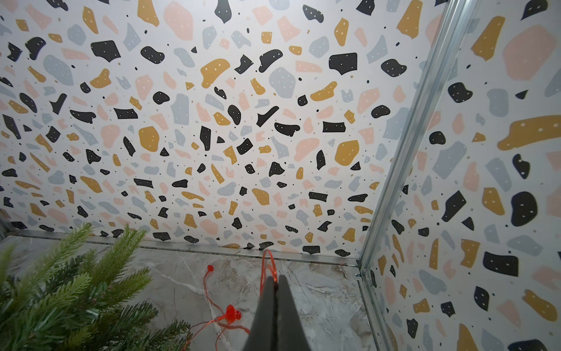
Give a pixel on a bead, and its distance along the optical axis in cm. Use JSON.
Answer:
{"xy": [231, 313], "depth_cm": 47.4}

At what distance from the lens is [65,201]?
61.3 cm

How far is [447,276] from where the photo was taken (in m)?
0.352

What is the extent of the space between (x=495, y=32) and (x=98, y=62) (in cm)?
73.3

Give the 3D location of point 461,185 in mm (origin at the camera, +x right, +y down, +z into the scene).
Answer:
(321, 17, 339)

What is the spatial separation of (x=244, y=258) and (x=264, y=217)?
13.3 cm

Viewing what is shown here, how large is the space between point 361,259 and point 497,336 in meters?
0.354

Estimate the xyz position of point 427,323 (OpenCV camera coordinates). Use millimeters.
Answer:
(297, 273, 385)

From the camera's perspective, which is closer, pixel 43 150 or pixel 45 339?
pixel 45 339

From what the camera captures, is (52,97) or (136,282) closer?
(136,282)

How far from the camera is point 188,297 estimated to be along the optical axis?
50.2 centimetres

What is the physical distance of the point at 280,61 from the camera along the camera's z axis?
410 mm

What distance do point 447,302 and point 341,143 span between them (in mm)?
343

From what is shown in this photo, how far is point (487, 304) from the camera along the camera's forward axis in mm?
287

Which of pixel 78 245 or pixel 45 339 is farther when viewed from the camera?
pixel 78 245

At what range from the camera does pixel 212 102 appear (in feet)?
1.497

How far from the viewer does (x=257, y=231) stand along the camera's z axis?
622 mm

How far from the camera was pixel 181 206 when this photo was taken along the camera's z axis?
0.599 metres
